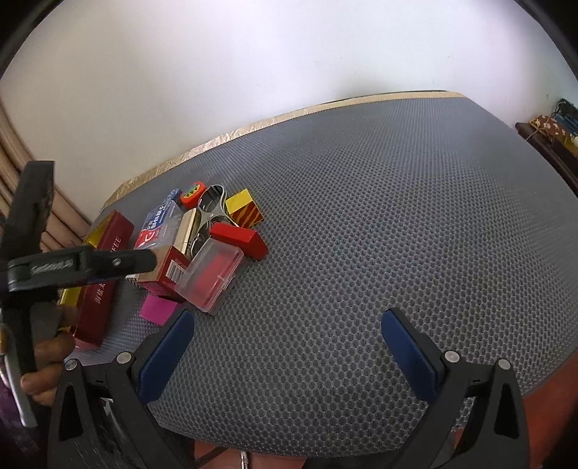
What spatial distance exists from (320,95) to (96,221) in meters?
0.735

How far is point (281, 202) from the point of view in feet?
0.792

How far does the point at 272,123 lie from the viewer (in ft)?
1.333

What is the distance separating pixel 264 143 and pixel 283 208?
0.177 metres

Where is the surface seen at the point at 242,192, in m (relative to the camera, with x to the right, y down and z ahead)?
(-0.047, -0.056, 0.226)

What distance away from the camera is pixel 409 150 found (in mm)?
225

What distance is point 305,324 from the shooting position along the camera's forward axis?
0.515 feet

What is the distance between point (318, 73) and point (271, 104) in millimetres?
135

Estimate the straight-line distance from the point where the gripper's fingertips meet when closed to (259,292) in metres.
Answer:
0.062

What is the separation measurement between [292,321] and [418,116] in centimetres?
35.0

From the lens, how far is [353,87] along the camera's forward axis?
39.4cm

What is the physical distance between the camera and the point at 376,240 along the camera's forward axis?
0.175m

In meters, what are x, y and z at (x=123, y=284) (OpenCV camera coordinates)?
(-0.248, 0.058, 0.267)

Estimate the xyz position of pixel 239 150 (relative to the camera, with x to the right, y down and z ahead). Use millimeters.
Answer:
(-85, -171, 364)

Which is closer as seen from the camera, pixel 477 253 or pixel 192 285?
pixel 477 253

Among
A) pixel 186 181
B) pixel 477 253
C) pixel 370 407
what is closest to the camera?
pixel 370 407

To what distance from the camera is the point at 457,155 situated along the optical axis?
0.195 meters

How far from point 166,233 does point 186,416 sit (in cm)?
21.0

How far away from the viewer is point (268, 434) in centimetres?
11.3

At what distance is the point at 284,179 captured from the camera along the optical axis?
10.41 inches

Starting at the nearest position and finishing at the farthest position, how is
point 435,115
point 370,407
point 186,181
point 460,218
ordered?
point 370,407, point 460,218, point 435,115, point 186,181

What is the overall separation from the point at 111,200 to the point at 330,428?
815 mm

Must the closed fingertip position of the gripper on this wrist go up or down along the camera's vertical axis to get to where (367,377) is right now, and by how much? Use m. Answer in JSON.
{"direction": "down", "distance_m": 0.049}

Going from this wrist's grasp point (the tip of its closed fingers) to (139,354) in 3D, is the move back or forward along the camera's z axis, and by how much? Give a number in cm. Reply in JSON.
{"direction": "back", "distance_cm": 6.7}

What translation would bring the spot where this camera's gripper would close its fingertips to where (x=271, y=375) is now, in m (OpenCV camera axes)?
(-0.012, 0.056, 0.011)
